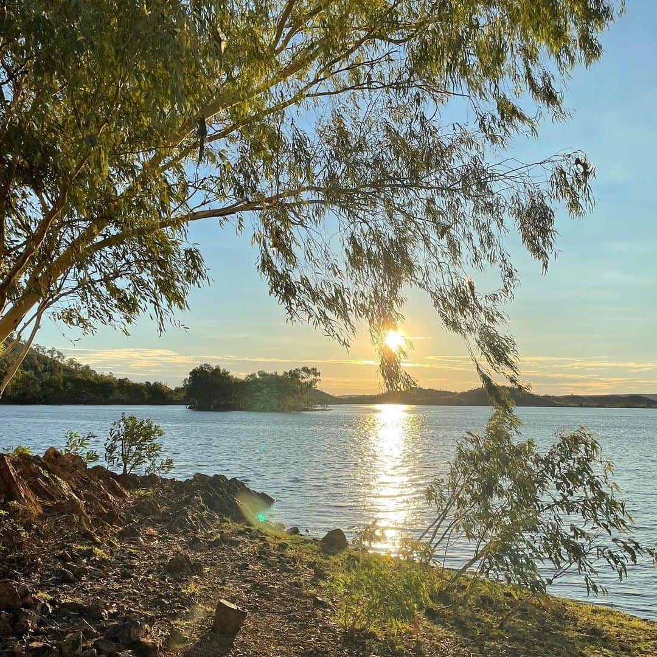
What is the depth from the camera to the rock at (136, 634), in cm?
463.7
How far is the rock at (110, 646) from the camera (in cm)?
441.4
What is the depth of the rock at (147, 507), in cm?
959.4
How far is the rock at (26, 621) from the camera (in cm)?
450.8
